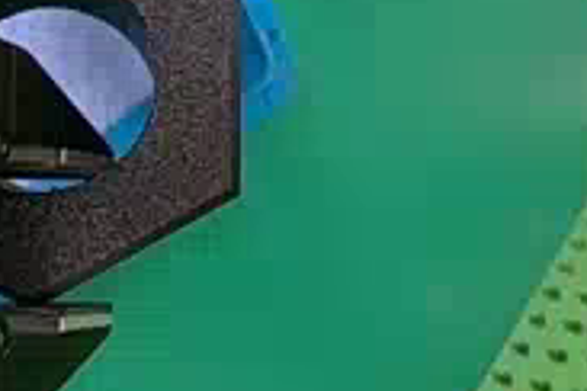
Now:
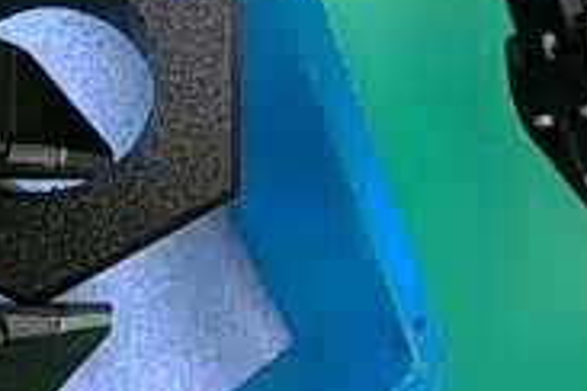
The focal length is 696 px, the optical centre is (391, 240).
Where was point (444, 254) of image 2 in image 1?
[299, 14]
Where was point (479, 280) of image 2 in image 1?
[332, 39]
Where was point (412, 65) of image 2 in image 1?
out of view
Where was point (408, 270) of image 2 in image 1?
out of view
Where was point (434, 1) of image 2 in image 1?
out of view
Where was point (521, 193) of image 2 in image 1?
out of view
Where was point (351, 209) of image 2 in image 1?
out of view
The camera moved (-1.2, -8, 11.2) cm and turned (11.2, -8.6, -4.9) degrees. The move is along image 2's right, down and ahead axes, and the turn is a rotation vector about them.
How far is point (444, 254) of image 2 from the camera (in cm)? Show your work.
Match in image 1: (299, 14)
Lens distortion: small
With the camera's turn undone = (299, 14) rotated by (-11.2, 8.6, 4.9) degrees = (419, 156)
Disparity in y = 156 - 254 = -98 px
Pixels from centre = 156 - 240 = -84 px
Depth = (focal length × move down - pixels from centre × move ahead) / disparity = (696 × (-8) - (-84) × 11.2) / (-98) = (-5568 - (-940.8)) / (-98) = -4627.2 / (-98) = 47.2 cm
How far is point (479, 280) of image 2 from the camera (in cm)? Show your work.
Match in image 1: (332, 39)
Lens distortion: small
With the camera's turn undone = (332, 39) rotated by (-11.2, 8.6, 4.9) degrees = (448, 181)
Disparity in y = 181 - 280 = -99 px
Pixels from centre = 181 - 240 = -59 px
Depth = (focal length × move down - pixels from centre × move ahead) / disparity = (696 × (-8) - (-59) × 11.2) / (-99) = (-5568 - (-660.8)) / (-99) = -4907.2 / (-99) = 49.6 cm
